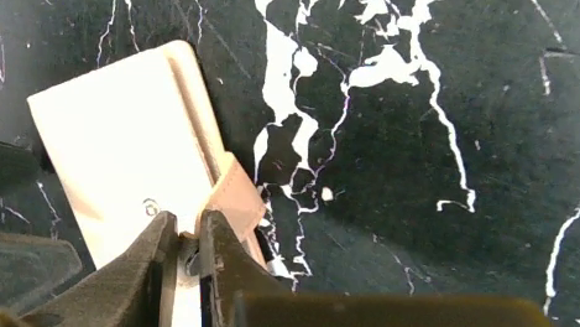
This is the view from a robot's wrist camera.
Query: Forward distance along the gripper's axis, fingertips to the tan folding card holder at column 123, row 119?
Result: 3.8 cm forward.
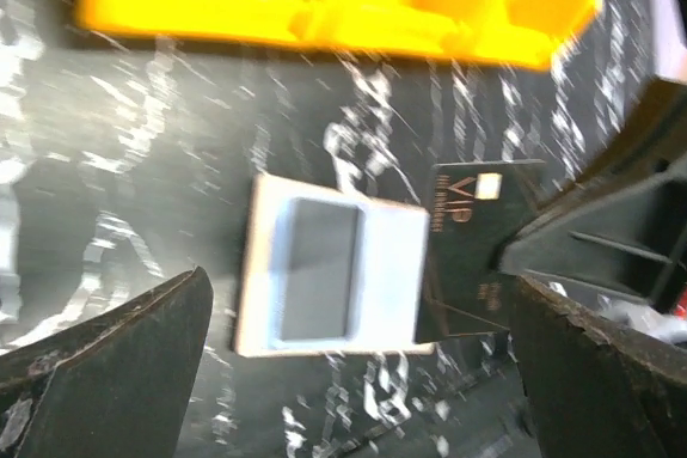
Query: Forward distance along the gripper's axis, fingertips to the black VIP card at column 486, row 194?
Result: 6.4 cm forward.
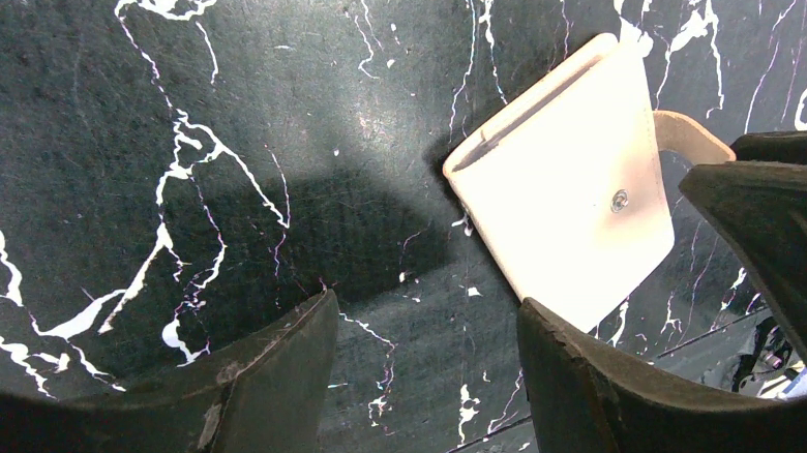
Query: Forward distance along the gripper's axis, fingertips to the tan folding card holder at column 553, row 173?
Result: 3.5 cm forward.
